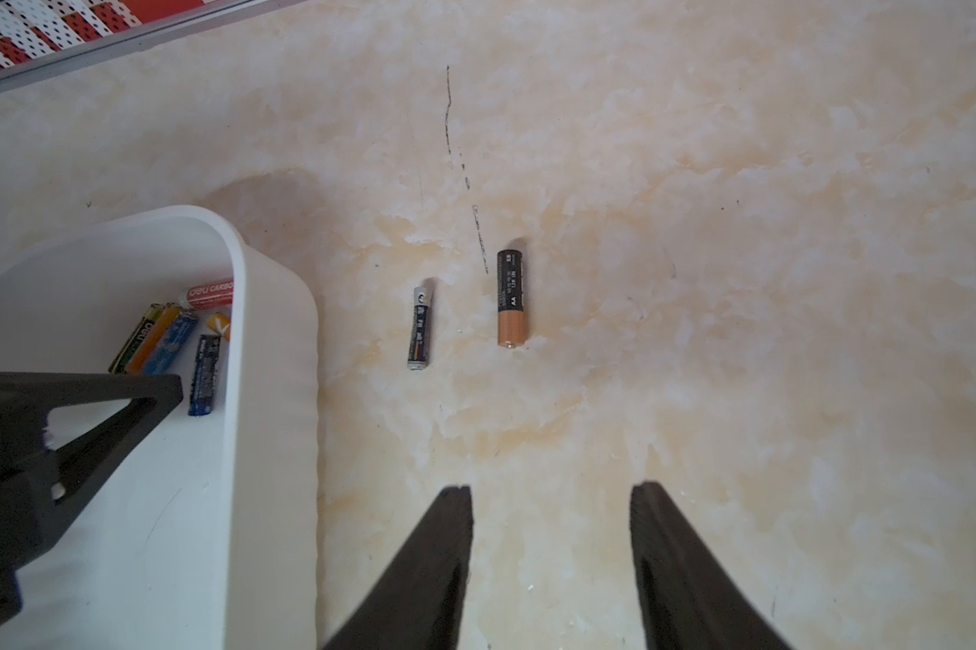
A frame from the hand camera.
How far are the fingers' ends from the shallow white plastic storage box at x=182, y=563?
Around 239 millimeters.
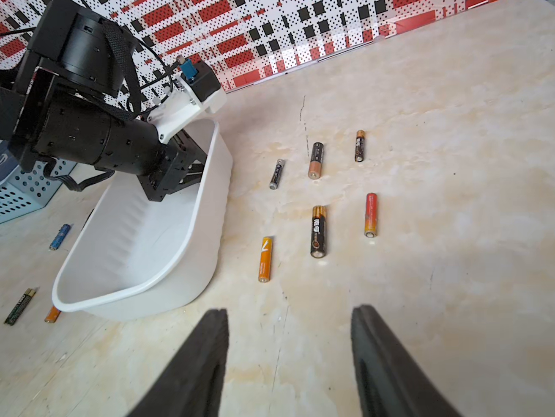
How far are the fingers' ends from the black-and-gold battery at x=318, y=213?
Around 199 millimeters.
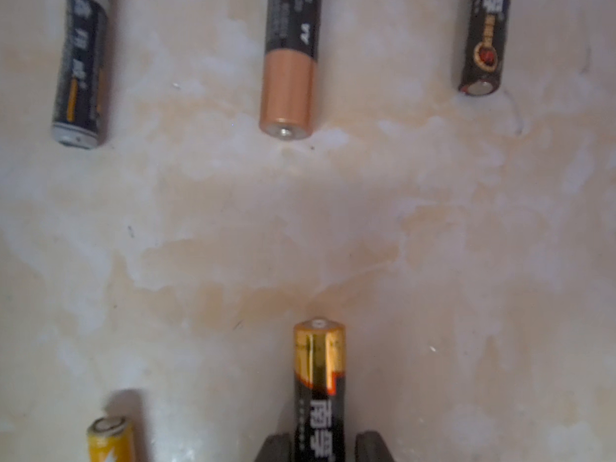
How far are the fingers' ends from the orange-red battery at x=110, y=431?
Around 57 millimeters.
